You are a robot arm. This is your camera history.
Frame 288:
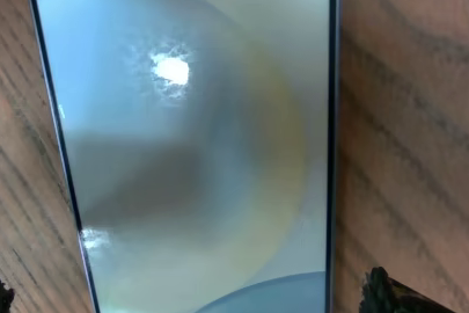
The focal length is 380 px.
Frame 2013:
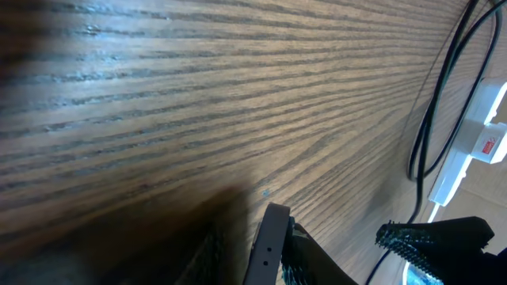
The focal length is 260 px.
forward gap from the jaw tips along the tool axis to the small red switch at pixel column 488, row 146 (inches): 10
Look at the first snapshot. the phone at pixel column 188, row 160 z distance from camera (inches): 4
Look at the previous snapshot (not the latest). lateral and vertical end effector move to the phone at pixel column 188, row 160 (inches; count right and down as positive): (0, -1)
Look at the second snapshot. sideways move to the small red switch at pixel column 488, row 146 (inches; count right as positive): 13
